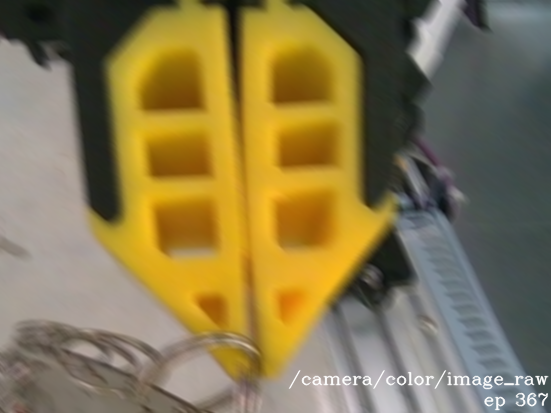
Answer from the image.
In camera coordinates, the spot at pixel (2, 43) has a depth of 0.560m.
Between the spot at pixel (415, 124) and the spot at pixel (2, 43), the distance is 0.444m.
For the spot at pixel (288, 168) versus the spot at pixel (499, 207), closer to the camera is the spot at pixel (288, 168).
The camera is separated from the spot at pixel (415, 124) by 0.363m.
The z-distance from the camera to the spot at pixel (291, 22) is 0.090m.
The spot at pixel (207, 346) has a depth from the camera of 0.087m.
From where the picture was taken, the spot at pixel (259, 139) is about 0.089m away.
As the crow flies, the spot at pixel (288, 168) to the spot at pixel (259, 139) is 0.011m.
